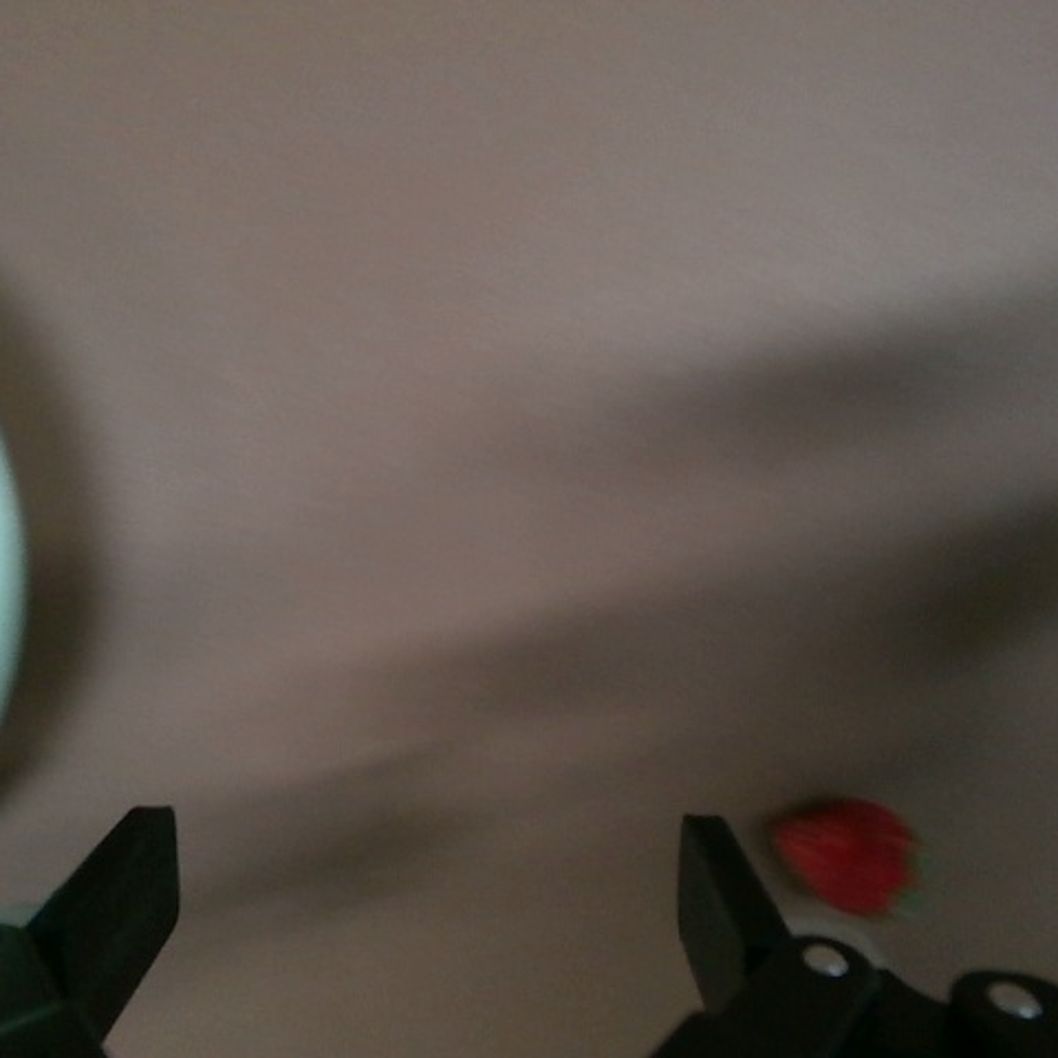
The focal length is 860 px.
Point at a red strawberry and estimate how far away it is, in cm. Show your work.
Position in the image: (851, 849)
Opposite edges: (809, 888), (887, 810)
Size in pixels = √((887 - 809)² + (888 - 810)²) = 110 px
Actual size ≈ 3.2 cm
Distance = focal length · actual size / size in pixels = 860 · 3.2 / 110 = 25.0 cm
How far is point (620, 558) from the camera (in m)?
0.238
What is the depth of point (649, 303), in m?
0.232
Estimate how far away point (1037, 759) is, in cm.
25.5
